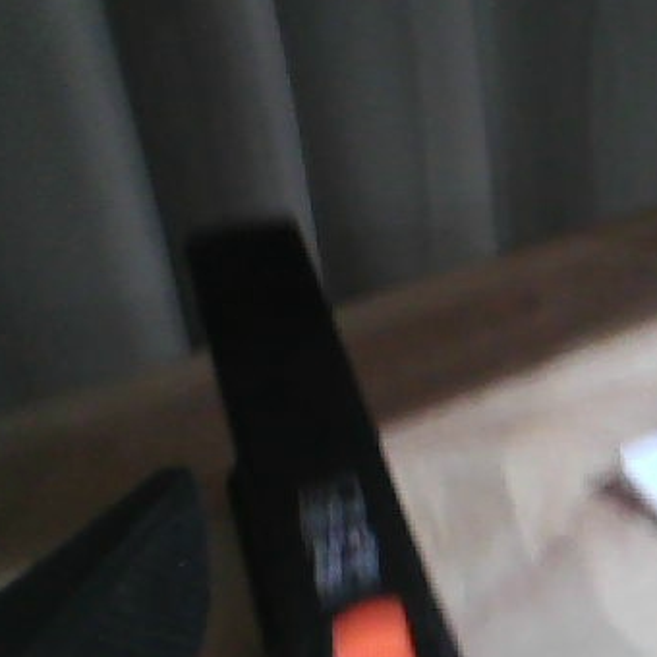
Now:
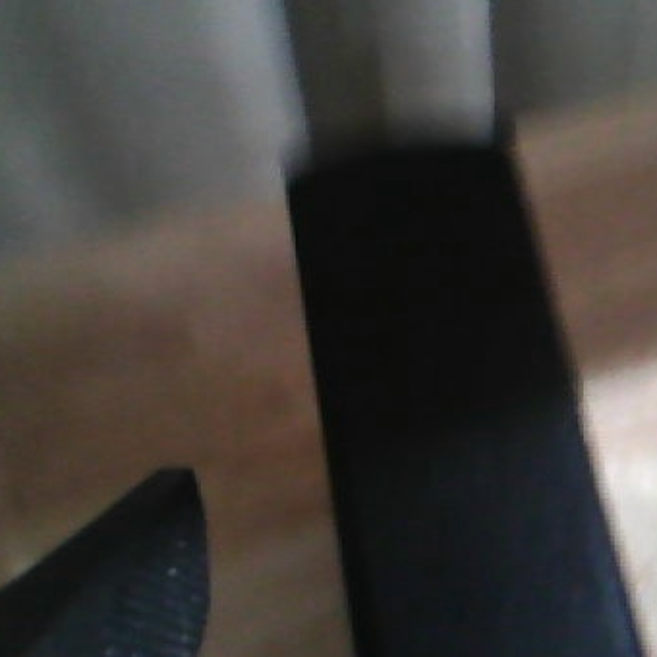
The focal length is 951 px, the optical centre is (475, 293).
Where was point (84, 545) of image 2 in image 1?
on the gripper
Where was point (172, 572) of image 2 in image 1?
on the gripper
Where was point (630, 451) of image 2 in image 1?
[411, 456]
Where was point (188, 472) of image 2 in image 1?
on the gripper
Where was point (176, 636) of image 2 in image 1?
on the gripper
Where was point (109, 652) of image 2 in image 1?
on the gripper
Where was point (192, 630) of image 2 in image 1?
on the gripper
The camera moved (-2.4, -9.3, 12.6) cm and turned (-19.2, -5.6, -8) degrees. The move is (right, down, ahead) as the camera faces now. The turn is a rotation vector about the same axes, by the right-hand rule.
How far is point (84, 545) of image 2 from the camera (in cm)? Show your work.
Match in image 1: it moves with the camera, so can't triangulate
Estimated depth ≈ 9.4 cm
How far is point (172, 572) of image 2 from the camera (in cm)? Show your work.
Match in image 1: it moves with the camera, so can't triangulate
Estimated depth ≈ 10.2 cm
